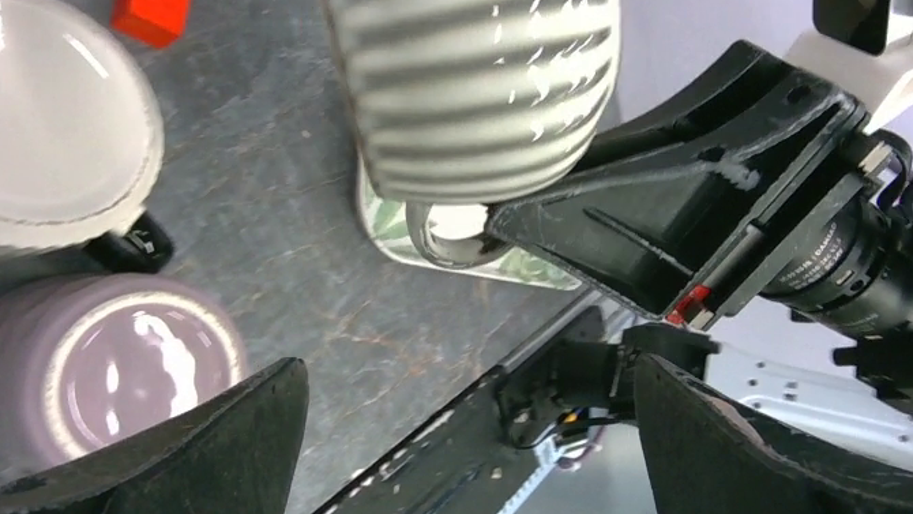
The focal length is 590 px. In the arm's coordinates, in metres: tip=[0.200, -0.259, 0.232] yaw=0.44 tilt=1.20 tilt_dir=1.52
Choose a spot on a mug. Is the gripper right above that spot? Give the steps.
Mug: pixel (26, 134)
Going straight down, the gripper lands at: (206, 357)
Error right in the image ~ -0.067 m
Error up in the image ~ 0.071 m
Image right, in the arm's axes = (cos(yaw), sin(yaw)) = (cos(0.44), sin(0.44)) = (0.905, 0.426)
Image up, in the arm's axes = (-sin(yaw), cos(yaw)) = (-0.426, 0.905)
Move = error right * image right + error up * image up = -0.067 * (0.905, 0.426) + 0.071 * (-0.426, 0.905) = (-0.091, 0.036) m
New position = tip + move = (0.200, -0.259) + (-0.091, 0.036) = (0.109, -0.223) m
Length of the move = sqrt((-0.091)**2 + 0.036**2) = 0.098 m
Lined up (within 0.02 m)? 0.098 >= 0.02, so no
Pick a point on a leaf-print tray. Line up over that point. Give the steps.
Leaf-print tray: pixel (519, 269)
Going straight down, the gripper lands at: (206, 357)
Error right in the image ~ 0.328 m
Error up in the image ~ 0.072 m
Image right, in the arm's axes = (cos(yaw), sin(yaw)) = (cos(0.44), sin(0.44)) = (0.905, 0.426)
Image up, in the arm's axes = (-sin(yaw), cos(yaw)) = (-0.426, 0.905)
Move = error right * image right + error up * image up = 0.328 * (0.905, 0.426) + 0.072 * (-0.426, 0.905) = (0.266, 0.205) m
New position = tip + move = (0.200, -0.259) + (0.266, 0.205) = (0.466, -0.054) m
Length of the move = sqrt(0.266**2 + 0.205**2) = 0.336 m
Lined up already (within 0.02 m)? 0.336 >= 0.02, so no
